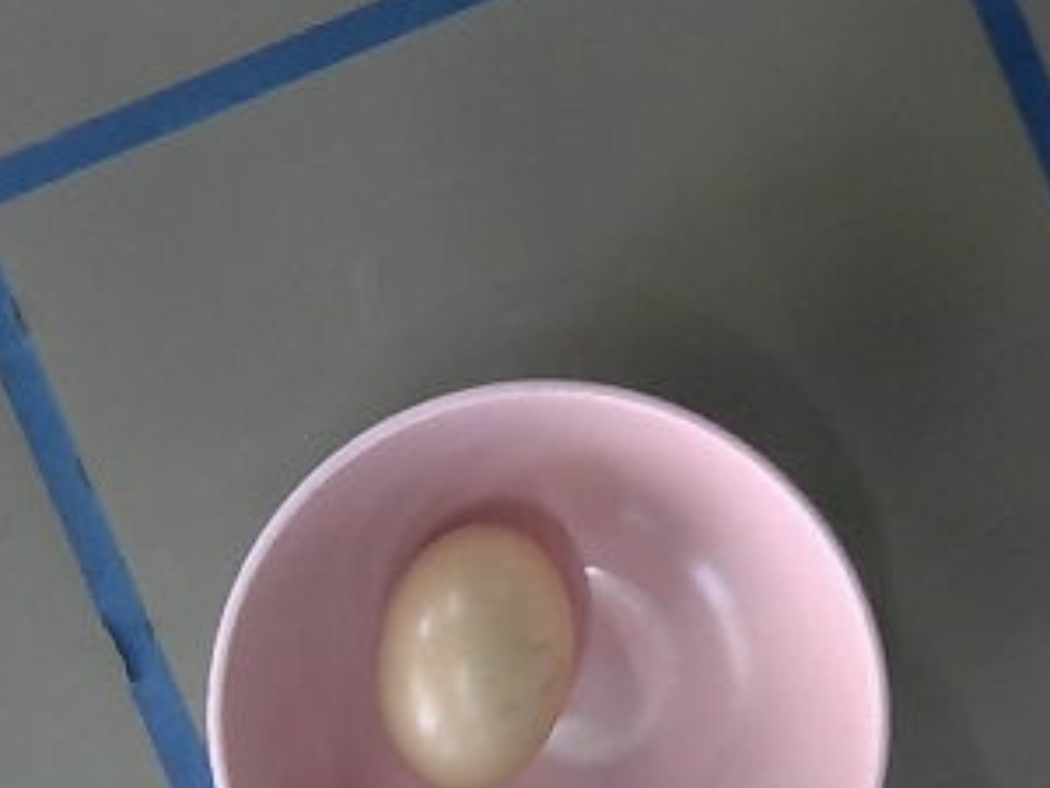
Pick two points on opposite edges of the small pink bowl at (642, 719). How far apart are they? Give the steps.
Physical size ≈ 13.4 cm
Edges: (211, 719), (887, 719)
Size in the image = 887 - 211 = 676 px
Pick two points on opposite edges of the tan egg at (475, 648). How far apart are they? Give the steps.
Physical size ≈ 4.4 cm
Edges: (379, 625), (576, 674)
Size in the image = √((576 - 379)² + (674 - 625)²) = 203 px
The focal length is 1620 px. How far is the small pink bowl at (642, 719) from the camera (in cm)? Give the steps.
Distance from the camera = focal length × physical size / size in the image = 1620 × 13.4 / 676 = 32.1 cm
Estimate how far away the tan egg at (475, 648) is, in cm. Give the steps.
Distance from the camera = focal length × physical size / size in the image = 1620 × 4.4 / 203 = 35.1 cm
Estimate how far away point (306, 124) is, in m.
0.371
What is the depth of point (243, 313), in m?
0.373
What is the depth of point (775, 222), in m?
0.371
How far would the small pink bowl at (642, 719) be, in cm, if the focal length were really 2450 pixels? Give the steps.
Distance from the camera = focal length × physical size / size in the image = 2450 × 13.4 / 676 = 48.6 cm
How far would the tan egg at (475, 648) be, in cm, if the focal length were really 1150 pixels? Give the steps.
Distance from the camera = focal length × physical size / size in the image = 1150 × 4.4 / 203 = 24.9 cm
